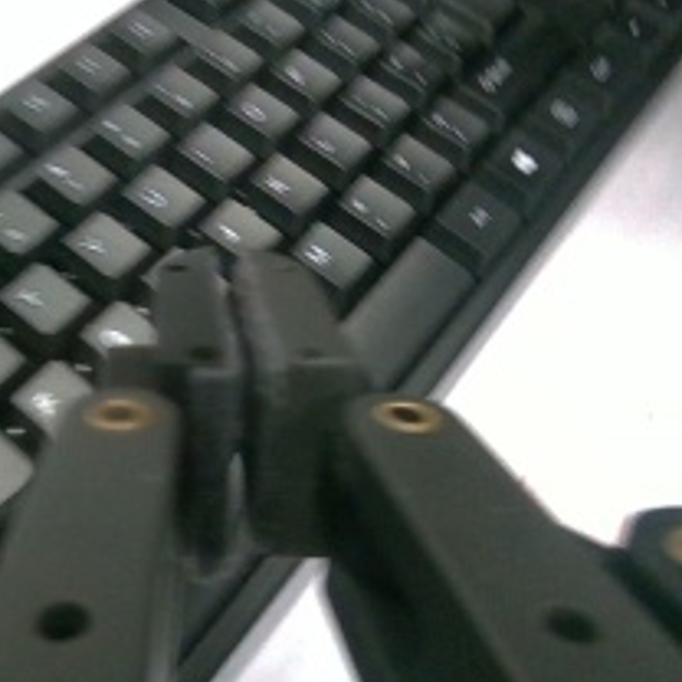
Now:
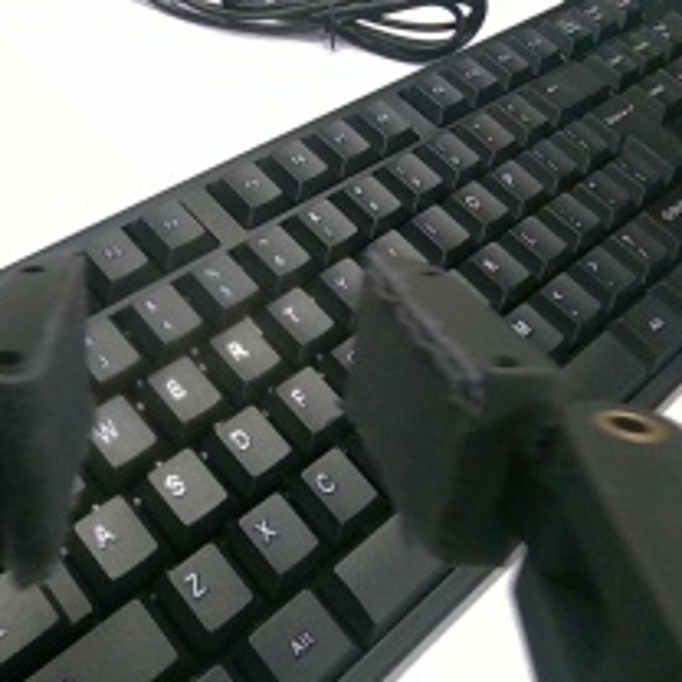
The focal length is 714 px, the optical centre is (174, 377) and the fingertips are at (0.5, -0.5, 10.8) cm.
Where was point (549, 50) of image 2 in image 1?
out of view
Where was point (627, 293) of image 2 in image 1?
[444, 187]
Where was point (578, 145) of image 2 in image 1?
[378, 18]
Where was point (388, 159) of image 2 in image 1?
[148, 77]
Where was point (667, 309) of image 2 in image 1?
[491, 197]
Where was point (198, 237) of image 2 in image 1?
out of view
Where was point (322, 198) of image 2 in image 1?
[69, 145]
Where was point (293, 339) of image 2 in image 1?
[36, 330]
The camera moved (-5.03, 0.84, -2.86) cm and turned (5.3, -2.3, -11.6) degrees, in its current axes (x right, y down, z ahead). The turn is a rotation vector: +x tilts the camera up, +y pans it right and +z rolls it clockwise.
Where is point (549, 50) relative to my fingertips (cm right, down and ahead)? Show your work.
Same point in image 1: out of view, so can't triangulate
Depth by eye ≈ 25.6 cm
Right of the camera ≈ 13.6 cm
Down from the camera ≈ -11.8 cm
Offset = (right, down, depth) − fingertips = (13.6, -11.8, 25.6) − (0.5, -0.5, 10.8) = (13.1, -11.3, 14.8) cm
Would the fingertips close on that exact spot? no
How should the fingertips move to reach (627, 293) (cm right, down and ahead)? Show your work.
Same point in image 1: (444, 187)
Lens distortion: small
Without the rotation = (444, 187) rotated by (-5.3, 2.3, 11.6) degrees = (499, 314)
Parallax in x = 499 − 627 = -128 px
Pixels from centre = 499 − 174 = 325 px
Depth = (focal length × move right − pixels from centre × move ahead) / parallax = (714 × (-5.03) − 325 × (-2.86)) / (-128) = (-3591.42 − (-929.5)) / (-128) = -2661.92 / (-128) = 20.8 cm
Right of the camera = (x − centre x) × depth / focal length = (627 − 174) × 20.8 / 714 = 13.2 cm
Down from the camera = (y − centre y) × depth / focal length = (293 − 377) × 20.8 / 714 = -2.4 cm
Offset = (right, down, depth) − fingertips = (13.2, -2.4, 20.8) − (0.5, -0.5, 10.8) = (12.7, -1.9, 10.0) cm
Would the fingertips close on that exact spot? no
